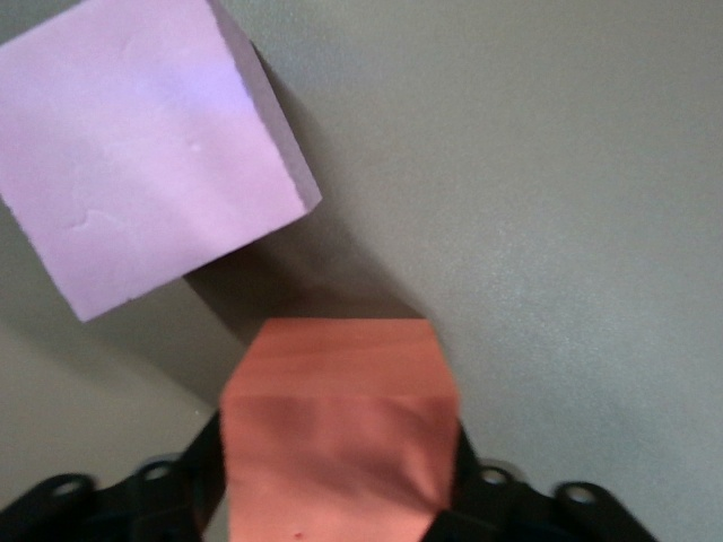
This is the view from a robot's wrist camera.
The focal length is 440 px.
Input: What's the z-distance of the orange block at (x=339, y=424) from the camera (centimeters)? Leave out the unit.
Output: 10.8
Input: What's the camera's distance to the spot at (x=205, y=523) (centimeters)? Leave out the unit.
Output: 12.4
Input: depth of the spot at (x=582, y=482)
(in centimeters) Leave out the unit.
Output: 10.5
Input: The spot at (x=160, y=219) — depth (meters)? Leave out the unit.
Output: 0.099
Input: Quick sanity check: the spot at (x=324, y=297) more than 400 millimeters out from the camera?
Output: no
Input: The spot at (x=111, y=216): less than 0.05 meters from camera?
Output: no
